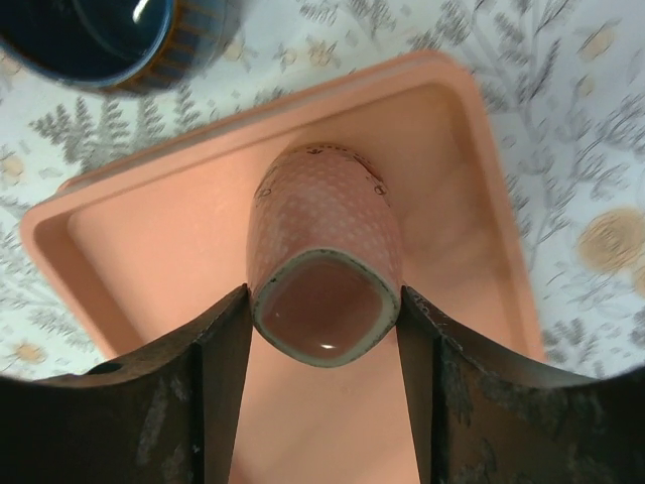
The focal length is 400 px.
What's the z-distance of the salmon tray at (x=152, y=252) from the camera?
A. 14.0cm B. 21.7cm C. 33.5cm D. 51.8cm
B. 21.7cm
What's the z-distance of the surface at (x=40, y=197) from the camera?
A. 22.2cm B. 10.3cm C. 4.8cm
A. 22.2cm
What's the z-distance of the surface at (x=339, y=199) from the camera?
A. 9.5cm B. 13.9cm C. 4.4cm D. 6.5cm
B. 13.9cm
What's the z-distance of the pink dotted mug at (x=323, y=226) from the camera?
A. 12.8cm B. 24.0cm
A. 12.8cm
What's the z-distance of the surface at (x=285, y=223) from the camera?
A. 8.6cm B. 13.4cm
B. 13.4cm
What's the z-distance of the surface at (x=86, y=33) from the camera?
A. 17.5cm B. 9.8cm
A. 17.5cm
